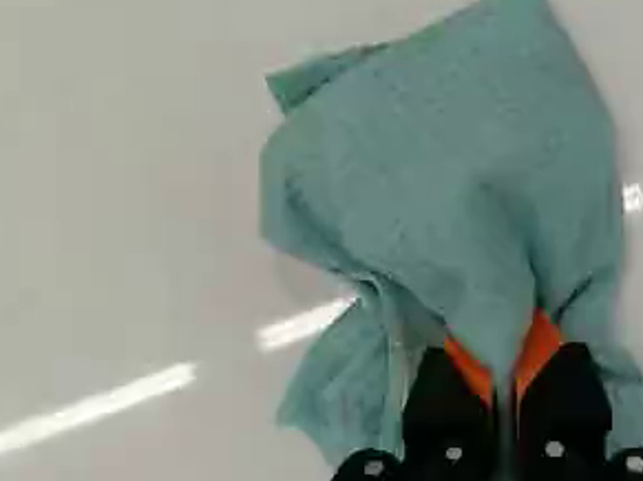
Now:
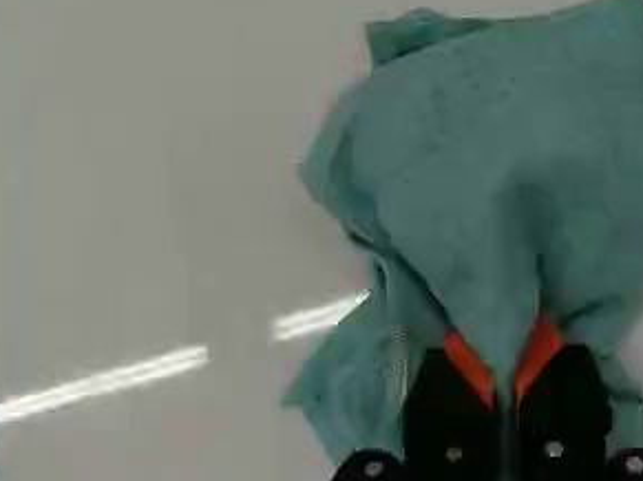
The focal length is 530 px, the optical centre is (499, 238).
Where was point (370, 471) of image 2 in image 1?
on the gripper
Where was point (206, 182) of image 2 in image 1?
[95, 159]
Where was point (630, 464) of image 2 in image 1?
on the gripper
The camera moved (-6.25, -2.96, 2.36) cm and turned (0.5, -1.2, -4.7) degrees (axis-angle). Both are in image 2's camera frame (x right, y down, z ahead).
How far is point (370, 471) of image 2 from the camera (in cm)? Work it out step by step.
In image 1: it moves with the camera, so can't triangulate
Depth ≈ 12.3 cm
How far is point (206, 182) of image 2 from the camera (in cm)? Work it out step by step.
In image 1: (95, 159)
Lens distortion: small
Without the rotation = (95, 159) rotated by (-0.5, 1.2, 4.7) degrees = (120, 133)
Shift in x = 120 - 206 = -86 px
Pixels from centre = 120 - 499 = -379 px
Depth = (focal length × move right - pixels from centre × move ahead) / shift = (530 × (-6.25) - (-379) × 2.36) / (-86) = (-3312.5 - (-894.44)) / (-86) = -2418.06 / (-86) = 28.1 cm
